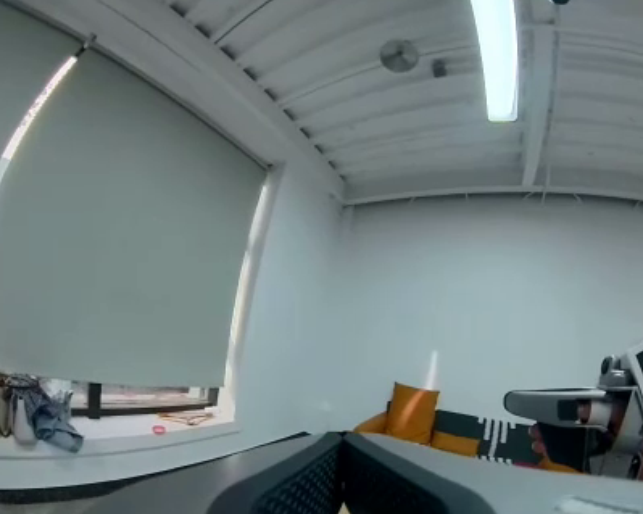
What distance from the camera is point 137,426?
3.464 feet

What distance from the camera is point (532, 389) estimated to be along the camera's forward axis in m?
1.348

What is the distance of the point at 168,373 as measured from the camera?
4.482 feet

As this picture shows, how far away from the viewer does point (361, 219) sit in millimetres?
2927

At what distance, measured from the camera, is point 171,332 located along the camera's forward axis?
1447 millimetres

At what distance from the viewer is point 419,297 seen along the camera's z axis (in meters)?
2.196

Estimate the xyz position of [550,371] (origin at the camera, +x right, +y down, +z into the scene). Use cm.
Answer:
(186.8, 83.3, 132.8)

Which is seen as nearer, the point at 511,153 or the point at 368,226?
the point at 511,153

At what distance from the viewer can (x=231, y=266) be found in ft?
6.210

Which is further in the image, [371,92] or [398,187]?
[398,187]

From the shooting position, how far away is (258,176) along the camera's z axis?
2.198 metres

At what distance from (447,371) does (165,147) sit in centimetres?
281.2

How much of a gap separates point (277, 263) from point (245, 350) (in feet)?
2.556

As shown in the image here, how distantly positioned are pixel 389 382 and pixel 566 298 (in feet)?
5.901

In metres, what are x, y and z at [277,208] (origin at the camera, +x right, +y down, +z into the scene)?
(-0.377, -0.426, 2.149)

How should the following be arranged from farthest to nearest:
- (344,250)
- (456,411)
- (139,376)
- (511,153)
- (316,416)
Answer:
(344,250) > (316,416) > (511,153) > (456,411) > (139,376)

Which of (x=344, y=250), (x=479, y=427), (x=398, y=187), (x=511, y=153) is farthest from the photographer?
(x=344, y=250)

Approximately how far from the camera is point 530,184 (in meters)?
1.813

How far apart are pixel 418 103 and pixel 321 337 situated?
2.350 meters

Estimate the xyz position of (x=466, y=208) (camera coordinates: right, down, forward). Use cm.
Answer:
(147.1, -55.3, 229.5)

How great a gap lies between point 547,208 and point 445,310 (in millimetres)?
1470

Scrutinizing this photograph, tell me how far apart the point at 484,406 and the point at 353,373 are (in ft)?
4.175

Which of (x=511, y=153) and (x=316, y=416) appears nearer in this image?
(x=511, y=153)
